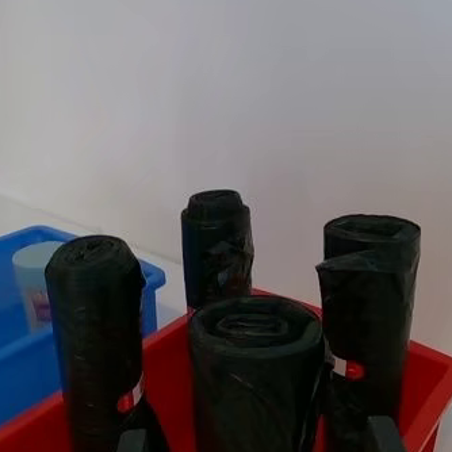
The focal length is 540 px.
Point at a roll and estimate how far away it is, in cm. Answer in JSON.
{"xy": [257, 348], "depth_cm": 17.5}
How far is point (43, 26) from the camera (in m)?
0.587
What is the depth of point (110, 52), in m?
0.538
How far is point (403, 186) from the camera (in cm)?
40.1
